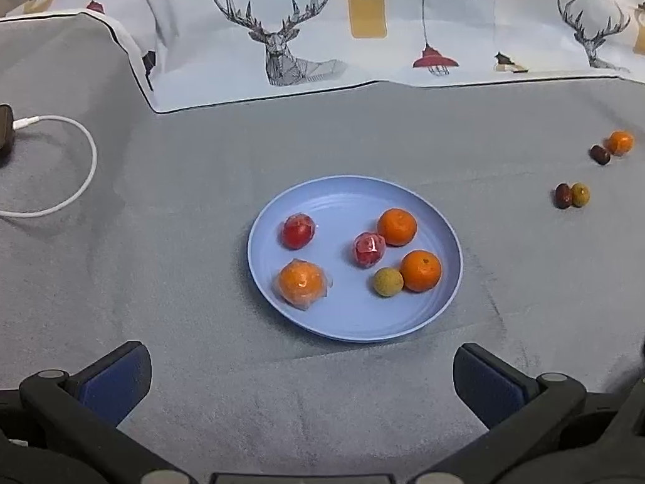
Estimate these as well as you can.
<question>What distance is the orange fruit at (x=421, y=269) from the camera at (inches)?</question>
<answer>15.9 in</answer>
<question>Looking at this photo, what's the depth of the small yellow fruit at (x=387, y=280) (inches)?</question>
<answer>16.0 in</answer>
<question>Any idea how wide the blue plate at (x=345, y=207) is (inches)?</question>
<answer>7.8 in</answer>
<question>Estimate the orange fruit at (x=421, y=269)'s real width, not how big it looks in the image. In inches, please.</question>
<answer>1.4 in</answer>
